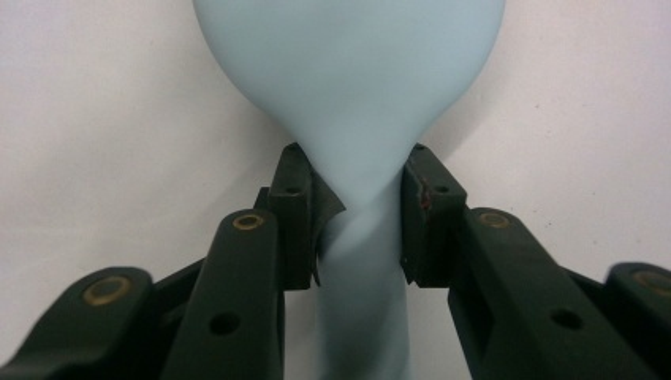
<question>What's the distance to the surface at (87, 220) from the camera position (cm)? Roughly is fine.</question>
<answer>11 cm</answer>
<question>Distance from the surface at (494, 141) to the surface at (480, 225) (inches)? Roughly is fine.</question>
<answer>2 in</answer>
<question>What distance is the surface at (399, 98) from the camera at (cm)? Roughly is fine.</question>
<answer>8 cm</answer>
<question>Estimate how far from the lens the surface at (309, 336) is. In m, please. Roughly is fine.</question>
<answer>0.11 m</answer>
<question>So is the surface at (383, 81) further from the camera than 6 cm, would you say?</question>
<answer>yes</answer>
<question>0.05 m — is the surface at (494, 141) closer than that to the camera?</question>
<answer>no</answer>
